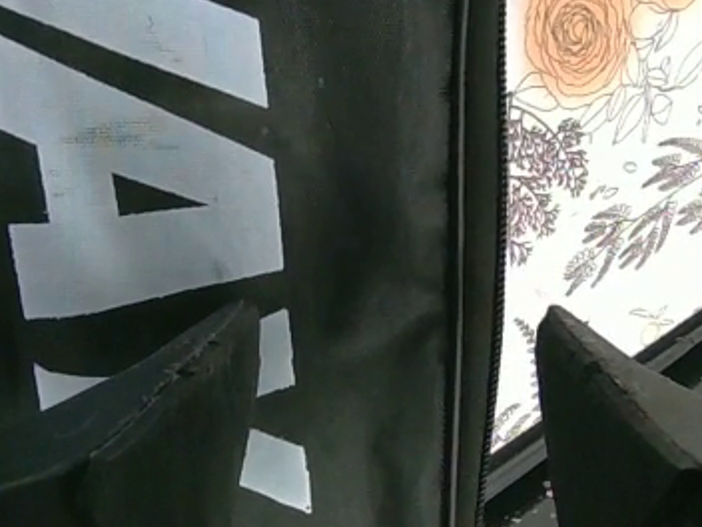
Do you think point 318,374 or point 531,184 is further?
point 531,184

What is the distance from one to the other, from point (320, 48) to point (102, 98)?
4.3 cm

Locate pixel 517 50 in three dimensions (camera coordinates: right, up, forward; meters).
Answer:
(0.043, 0.055, 0.197)

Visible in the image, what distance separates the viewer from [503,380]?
222mm

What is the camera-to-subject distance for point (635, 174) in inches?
8.96

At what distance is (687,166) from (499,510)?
12.1 centimetres

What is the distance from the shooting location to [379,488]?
0.196 m

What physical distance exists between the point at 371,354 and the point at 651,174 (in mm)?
109

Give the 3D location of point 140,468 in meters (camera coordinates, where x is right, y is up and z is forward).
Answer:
(-0.023, -0.022, 0.088)

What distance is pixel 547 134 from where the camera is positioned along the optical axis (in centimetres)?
20.8

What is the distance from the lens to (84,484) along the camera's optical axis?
74 mm

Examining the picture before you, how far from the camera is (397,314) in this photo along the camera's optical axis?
18.5cm

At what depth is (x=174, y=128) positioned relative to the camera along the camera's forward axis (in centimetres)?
14.8

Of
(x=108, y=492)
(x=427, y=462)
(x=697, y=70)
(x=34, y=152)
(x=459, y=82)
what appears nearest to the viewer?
(x=108, y=492)

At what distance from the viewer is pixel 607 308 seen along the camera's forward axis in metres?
0.236

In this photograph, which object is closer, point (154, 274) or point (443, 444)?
point (154, 274)

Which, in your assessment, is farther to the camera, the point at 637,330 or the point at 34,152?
the point at 637,330

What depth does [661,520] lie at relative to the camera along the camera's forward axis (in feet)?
0.256

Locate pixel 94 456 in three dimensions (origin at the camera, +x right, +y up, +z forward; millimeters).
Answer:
(-25, -19, 79)

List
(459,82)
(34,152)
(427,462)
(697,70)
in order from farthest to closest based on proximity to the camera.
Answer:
(697,70) > (427,462) > (459,82) > (34,152)

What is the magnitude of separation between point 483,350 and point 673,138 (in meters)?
0.095

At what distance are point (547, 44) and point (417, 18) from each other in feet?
0.175

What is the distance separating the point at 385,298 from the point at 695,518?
116 millimetres
